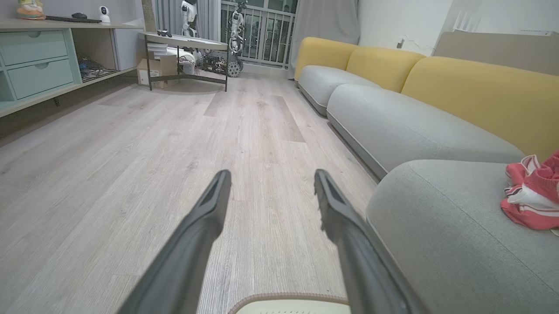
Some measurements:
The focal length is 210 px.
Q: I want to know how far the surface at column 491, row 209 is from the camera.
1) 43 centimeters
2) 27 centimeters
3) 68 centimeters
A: 1
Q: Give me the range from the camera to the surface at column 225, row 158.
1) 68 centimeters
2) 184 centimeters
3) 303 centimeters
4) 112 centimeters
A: 4
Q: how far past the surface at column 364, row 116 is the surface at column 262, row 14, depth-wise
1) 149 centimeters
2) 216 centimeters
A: 2
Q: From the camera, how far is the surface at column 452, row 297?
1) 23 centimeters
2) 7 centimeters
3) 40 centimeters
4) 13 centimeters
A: 3
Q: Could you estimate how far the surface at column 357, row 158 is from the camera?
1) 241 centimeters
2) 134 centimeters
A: 2
